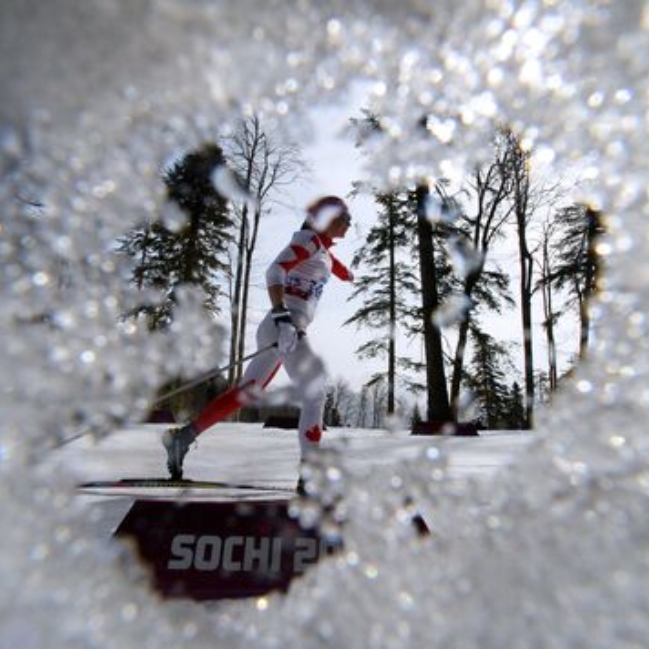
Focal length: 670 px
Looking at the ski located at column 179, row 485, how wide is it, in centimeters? 4.6
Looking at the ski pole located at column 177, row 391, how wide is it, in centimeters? 1.7
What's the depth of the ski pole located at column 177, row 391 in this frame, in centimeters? 299.1
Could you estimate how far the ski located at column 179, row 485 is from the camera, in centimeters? 430.8
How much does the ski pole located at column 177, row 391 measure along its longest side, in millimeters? 1192
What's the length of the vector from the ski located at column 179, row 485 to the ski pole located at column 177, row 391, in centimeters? 155.8
